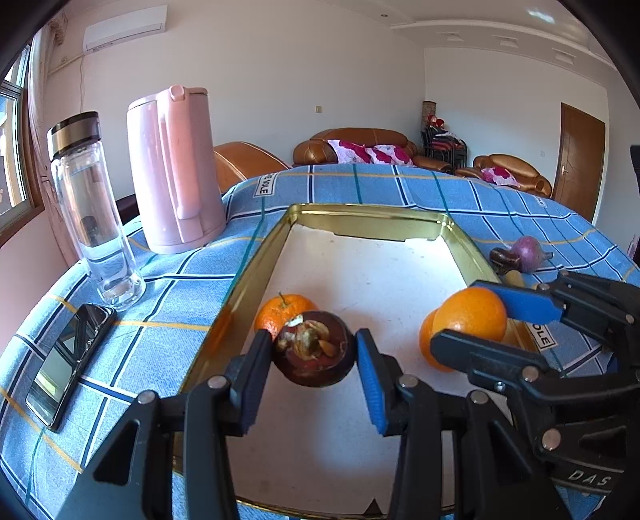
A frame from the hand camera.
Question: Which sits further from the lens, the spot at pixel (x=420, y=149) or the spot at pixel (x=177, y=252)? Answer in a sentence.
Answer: I'd go with the spot at pixel (x=420, y=149).

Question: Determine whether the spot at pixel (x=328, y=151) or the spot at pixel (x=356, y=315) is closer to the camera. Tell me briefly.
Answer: the spot at pixel (x=356, y=315)

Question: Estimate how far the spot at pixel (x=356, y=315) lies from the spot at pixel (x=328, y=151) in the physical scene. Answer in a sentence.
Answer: My estimate is 97.5 inches.

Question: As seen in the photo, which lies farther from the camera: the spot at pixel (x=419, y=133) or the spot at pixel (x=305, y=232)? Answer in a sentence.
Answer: The spot at pixel (x=419, y=133) is further.

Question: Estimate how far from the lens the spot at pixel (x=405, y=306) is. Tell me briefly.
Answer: Looks like 7.9 inches.

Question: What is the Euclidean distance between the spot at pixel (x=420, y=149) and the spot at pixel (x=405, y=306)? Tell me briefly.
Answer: ~174.2 inches

